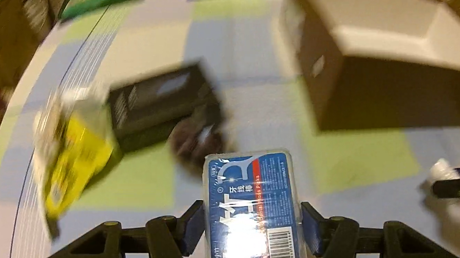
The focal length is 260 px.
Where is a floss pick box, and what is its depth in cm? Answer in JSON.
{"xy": [252, 210], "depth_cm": 13.0}
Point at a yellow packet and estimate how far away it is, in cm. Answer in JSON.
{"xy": [72, 159], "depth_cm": 23.3}
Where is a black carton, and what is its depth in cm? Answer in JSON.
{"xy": [166, 107], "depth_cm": 25.4}
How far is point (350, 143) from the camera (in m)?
0.29
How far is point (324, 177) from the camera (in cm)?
26.7
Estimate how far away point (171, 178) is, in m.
0.26
